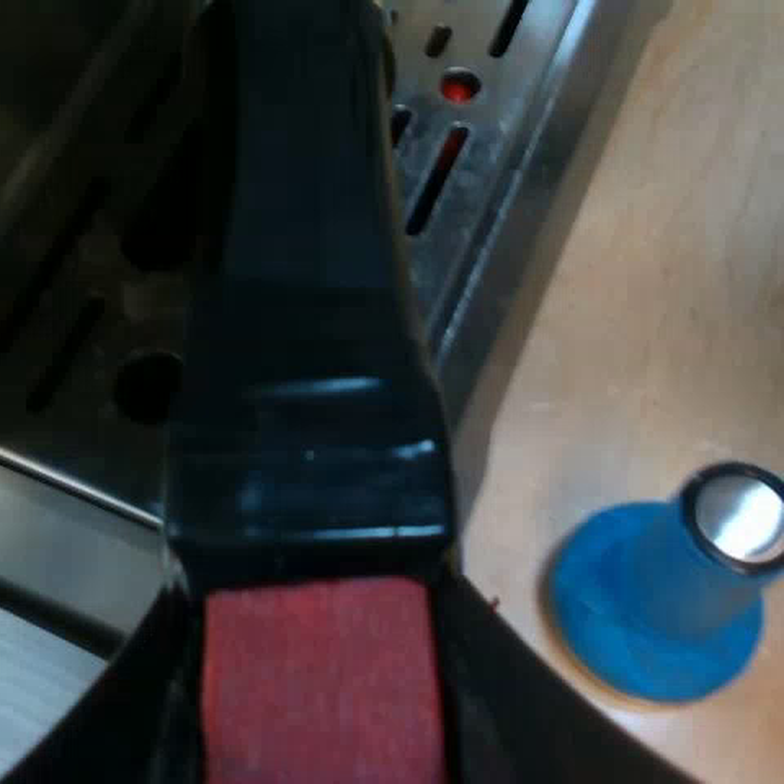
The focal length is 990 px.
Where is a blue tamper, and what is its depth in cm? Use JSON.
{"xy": [662, 596], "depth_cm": 21.9}
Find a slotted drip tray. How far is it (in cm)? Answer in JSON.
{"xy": [490, 147], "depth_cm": 25.3}
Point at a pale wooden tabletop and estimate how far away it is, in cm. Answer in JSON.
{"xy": [654, 327], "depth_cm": 29.3}
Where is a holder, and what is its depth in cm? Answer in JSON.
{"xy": [302, 327], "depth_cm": 9.4}
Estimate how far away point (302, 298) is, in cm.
9.6
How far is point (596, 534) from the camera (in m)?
0.25
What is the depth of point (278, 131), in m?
0.11
